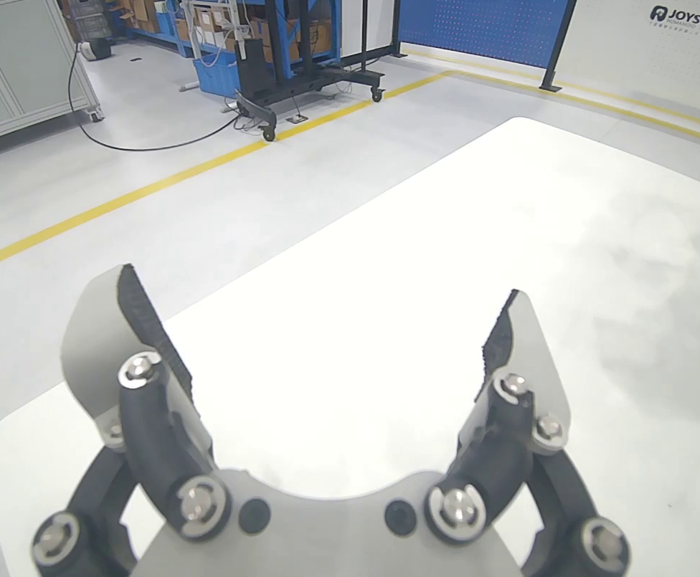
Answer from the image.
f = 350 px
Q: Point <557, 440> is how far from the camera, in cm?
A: 8.2
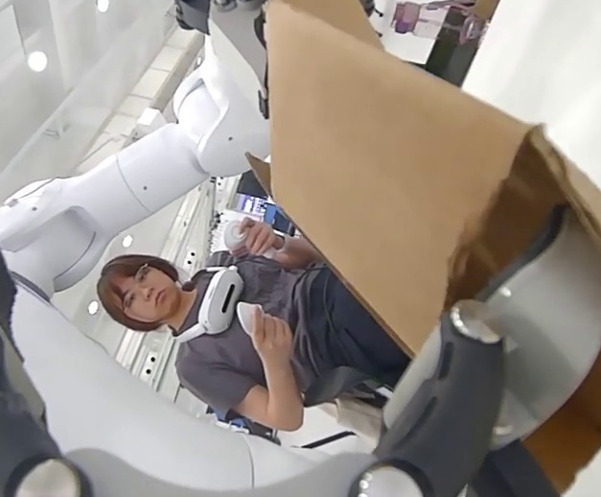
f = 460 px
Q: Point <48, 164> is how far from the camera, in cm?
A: 528.5
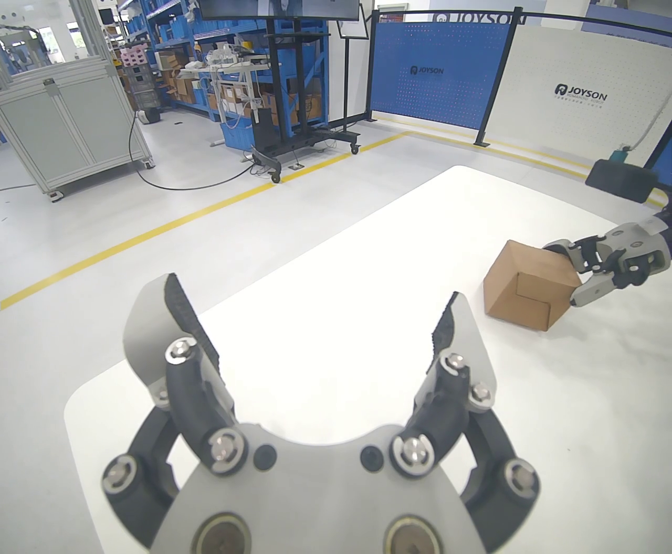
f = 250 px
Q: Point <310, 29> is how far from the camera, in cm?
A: 210.0
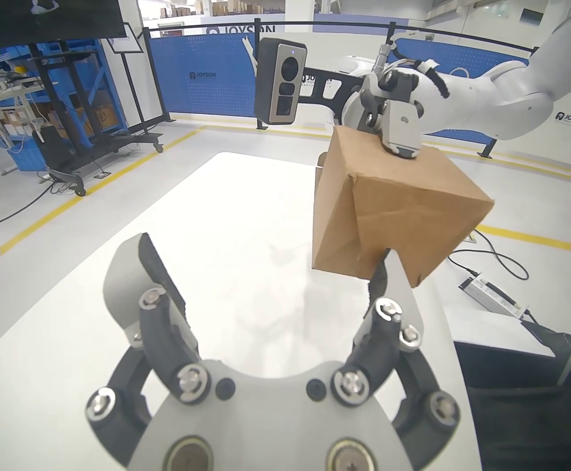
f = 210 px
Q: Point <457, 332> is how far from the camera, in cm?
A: 54.2
